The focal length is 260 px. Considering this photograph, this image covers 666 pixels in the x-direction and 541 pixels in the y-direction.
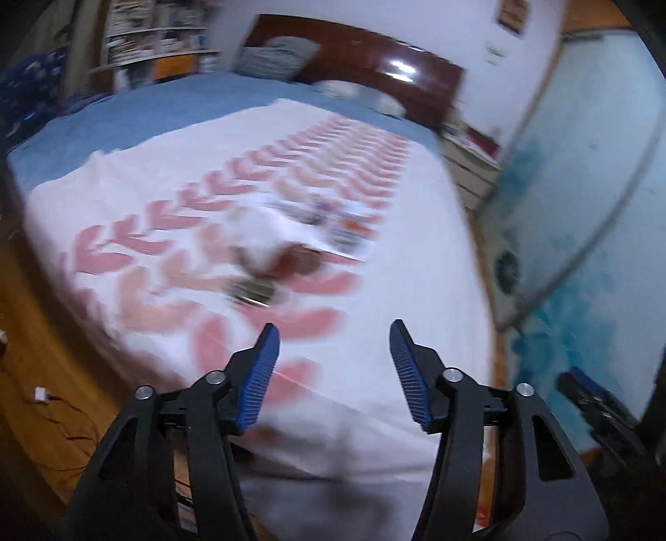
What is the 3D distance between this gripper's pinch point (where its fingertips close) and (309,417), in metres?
0.09

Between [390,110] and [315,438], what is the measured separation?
5.410 ft

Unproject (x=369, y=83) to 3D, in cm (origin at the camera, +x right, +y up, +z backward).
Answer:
(26.0, 131.5, -148.1)

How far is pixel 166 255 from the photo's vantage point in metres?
0.26

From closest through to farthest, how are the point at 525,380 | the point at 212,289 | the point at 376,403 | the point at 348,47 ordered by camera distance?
the point at 376,403
the point at 212,289
the point at 525,380
the point at 348,47

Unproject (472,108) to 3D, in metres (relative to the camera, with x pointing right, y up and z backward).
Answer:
(1.077, 1.227, -1.485)

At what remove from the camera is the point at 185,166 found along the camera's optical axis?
16.73 inches

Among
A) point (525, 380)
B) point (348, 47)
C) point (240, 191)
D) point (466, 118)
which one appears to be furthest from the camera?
point (466, 118)

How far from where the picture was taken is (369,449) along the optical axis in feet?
0.56

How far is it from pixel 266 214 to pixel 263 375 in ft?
0.67

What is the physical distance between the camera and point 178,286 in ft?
0.73

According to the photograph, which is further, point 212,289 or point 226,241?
point 226,241

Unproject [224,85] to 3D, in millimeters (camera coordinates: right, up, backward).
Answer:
(-577, 972, -1028)

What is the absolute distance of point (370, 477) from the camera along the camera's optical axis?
0.17m

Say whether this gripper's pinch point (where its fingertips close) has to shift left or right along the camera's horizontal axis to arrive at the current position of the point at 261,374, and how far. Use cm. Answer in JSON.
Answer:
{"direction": "left", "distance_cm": 2.6}

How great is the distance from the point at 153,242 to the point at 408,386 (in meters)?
0.32

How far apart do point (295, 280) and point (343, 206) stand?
233 mm

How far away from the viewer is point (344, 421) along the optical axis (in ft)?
0.57

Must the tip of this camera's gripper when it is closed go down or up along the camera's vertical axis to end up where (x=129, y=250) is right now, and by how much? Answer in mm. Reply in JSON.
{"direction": "up", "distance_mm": 54}

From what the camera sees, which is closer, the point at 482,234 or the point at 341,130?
the point at 341,130

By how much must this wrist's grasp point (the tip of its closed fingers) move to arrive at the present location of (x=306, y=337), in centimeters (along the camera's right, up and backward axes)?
(-2.2, -2.7, -8.8)

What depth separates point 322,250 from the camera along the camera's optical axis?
333mm

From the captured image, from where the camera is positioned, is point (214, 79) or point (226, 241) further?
point (214, 79)

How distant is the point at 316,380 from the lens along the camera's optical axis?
0.19 meters

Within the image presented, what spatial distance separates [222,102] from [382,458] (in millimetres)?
1126

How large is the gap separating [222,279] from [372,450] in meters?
0.22

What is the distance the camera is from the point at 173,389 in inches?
6.44
